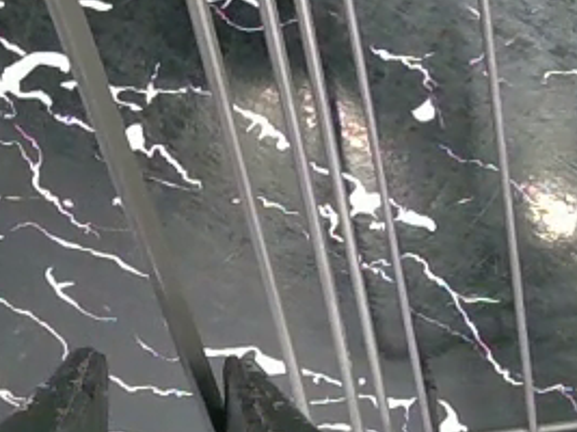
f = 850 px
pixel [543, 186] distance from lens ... 24.8 cm.
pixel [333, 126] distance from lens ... 24.2 cm.
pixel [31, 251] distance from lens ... 26.2 cm.
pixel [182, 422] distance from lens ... 28.9 cm.
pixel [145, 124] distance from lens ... 24.3 cm.
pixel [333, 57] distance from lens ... 23.3 cm.
